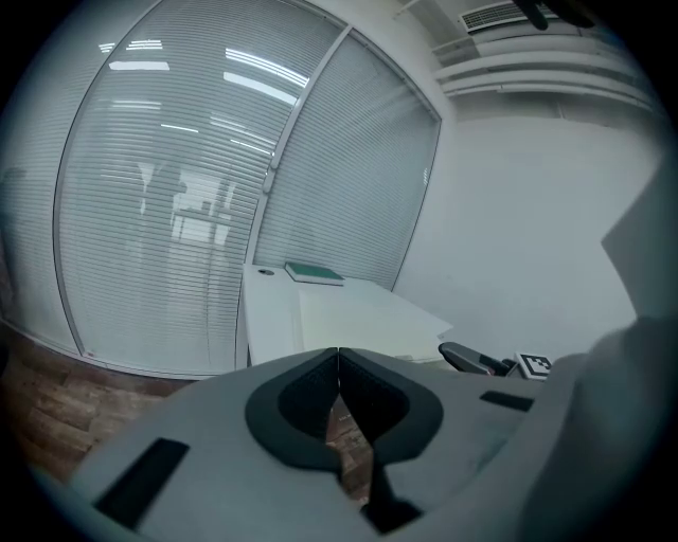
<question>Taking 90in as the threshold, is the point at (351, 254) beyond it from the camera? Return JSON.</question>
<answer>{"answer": false}</answer>
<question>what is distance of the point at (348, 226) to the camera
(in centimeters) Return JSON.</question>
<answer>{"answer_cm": 90.4}</answer>
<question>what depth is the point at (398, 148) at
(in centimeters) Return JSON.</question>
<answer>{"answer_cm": 90.4}</answer>
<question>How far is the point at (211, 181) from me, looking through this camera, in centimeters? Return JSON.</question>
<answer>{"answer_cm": 49.9}</answer>
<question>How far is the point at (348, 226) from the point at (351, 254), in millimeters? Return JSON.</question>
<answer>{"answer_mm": 179}</answer>
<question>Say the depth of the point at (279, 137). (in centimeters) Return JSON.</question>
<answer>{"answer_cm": 56.3}</answer>
